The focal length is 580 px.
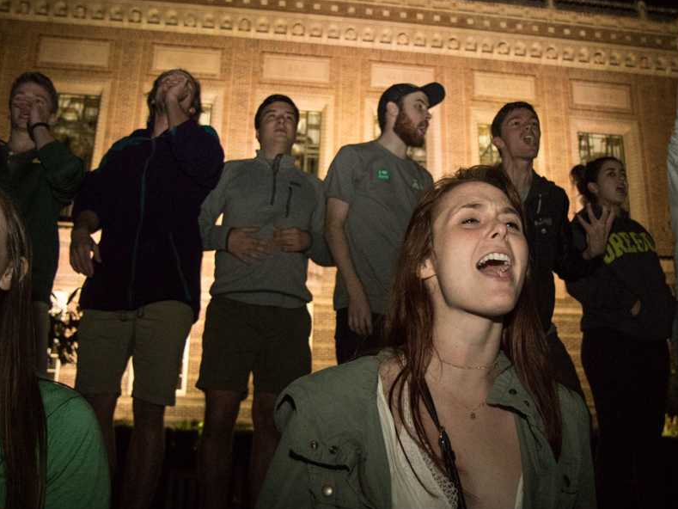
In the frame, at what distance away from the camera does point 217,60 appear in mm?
15948

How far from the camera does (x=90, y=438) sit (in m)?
1.79

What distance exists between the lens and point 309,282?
588 inches

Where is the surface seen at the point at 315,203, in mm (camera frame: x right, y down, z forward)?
(-179, -399, 4525)

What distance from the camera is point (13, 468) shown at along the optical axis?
166 cm

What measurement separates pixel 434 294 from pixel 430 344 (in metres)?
0.20

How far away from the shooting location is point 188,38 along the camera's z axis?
16.0m

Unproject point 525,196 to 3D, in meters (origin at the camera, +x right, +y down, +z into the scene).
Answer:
(1.28, -0.40, 3.94)

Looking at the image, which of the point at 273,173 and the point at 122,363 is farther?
the point at 273,173

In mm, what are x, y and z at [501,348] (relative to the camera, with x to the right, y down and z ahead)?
(656, 379, 2348)

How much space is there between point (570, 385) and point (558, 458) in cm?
160

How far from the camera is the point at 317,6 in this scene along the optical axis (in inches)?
644

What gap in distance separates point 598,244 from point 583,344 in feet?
2.33

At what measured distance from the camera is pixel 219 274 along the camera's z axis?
407 cm

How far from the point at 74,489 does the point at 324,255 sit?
279cm

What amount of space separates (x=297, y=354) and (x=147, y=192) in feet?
4.82

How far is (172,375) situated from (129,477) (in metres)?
0.59

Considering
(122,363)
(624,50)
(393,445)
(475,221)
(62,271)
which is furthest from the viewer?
(624,50)

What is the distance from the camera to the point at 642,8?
17497 millimetres

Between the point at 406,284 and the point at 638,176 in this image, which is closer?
the point at 406,284

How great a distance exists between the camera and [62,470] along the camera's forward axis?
5.73ft

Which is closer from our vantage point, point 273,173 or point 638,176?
point 273,173

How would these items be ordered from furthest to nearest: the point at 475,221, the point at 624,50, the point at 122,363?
the point at 624,50 → the point at 122,363 → the point at 475,221
